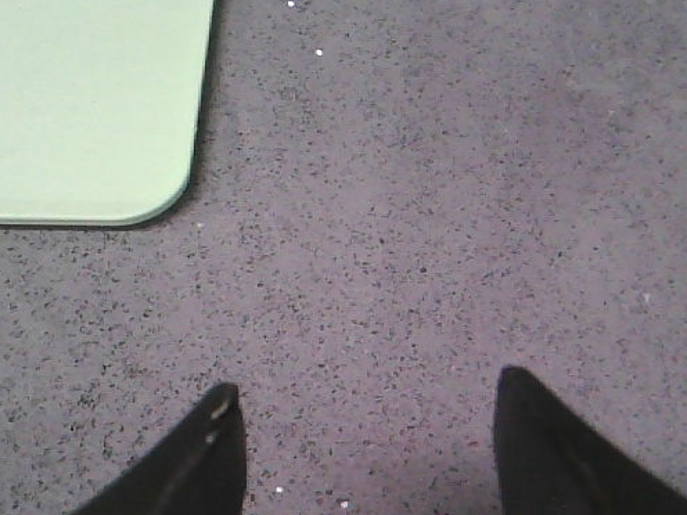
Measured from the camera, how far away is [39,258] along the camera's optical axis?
1.122 feet

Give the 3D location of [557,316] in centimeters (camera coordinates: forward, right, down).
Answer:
(33.6, 10.6, 2.9)

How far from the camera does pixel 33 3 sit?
0.434 meters

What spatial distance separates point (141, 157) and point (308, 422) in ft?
0.569

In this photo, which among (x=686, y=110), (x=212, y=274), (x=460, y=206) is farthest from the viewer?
(x=686, y=110)

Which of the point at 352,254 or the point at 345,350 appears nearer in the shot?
the point at 345,350

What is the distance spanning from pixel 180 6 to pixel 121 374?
0.812 ft

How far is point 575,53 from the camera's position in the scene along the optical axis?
435 millimetres

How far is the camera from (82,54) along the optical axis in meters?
0.413

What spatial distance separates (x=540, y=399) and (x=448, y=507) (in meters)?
0.206

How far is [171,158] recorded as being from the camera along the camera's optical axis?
1.224 ft

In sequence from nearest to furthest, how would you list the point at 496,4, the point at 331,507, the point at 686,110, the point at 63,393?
the point at 331,507
the point at 63,393
the point at 686,110
the point at 496,4

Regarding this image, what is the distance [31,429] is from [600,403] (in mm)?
252

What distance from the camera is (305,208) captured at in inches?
14.34

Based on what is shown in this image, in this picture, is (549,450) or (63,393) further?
(63,393)

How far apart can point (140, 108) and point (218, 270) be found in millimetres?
117

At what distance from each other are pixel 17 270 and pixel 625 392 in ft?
0.969

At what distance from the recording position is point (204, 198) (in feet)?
1.196

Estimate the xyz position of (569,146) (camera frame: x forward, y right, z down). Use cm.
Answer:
(39.4, 13.2, -6.5)

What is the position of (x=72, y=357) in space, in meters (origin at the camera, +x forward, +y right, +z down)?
(0.316, -0.123, 0.045)

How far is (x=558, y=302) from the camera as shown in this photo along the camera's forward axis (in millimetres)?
340

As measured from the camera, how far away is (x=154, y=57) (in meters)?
0.414

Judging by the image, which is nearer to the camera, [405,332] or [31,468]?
[31,468]
